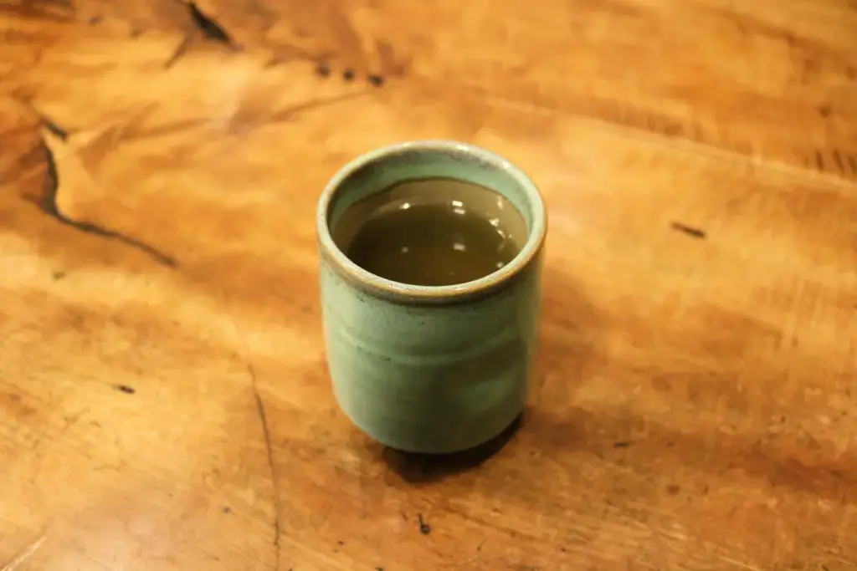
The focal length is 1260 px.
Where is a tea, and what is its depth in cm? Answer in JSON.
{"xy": [434, 232], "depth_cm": 45.3}
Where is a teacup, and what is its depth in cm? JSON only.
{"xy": [429, 328], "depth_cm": 39.0}
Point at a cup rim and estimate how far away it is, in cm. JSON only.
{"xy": [433, 290], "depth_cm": 38.2}
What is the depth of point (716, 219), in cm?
53.4
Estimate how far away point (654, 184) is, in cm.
55.0
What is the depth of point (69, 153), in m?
0.565
